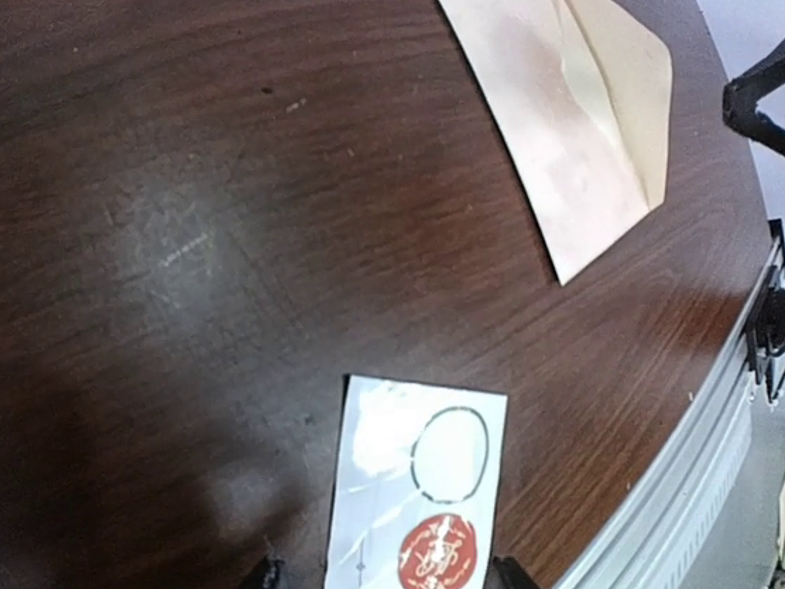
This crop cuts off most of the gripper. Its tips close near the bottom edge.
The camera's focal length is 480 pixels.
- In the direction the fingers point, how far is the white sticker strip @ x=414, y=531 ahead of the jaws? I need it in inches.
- Approx. 1.6 in.
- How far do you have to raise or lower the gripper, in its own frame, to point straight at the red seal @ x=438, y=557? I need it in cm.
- The TCP, moving up or down in the end effector's frame to center on the red seal @ x=438, y=557, needs to go 4.2 cm down.
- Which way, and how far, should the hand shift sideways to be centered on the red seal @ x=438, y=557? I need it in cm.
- 1.7 cm right to line up with the red seal @ x=438, y=557.
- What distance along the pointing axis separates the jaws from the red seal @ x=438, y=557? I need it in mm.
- Something like 40 mm.
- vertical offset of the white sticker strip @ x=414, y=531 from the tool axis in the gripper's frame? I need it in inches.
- The up/down move of the end effector in its own frame that lines it up with the white sticker strip @ x=414, y=531 is 1.1 in down.
